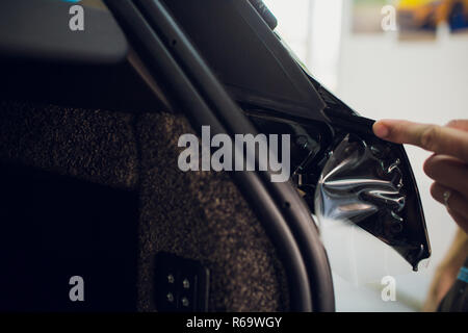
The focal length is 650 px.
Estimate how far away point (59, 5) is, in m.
0.81
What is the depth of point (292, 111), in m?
0.92
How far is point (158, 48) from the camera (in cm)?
85.2
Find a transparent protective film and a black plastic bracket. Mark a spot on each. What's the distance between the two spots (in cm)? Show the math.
Transparent protective film: pixel (364, 212), depth: about 96.5 cm
Black plastic bracket: pixel (180, 284), depth: about 88.3 cm
Difference across the image: about 28.1 cm
Depth difference = 96.5 - 88.3 = 8.2 cm
Distance = sqrt(difference across the image^2 + depth difference^2) = sqrt(28.1^2 + 8.2^2) = 29.3 cm
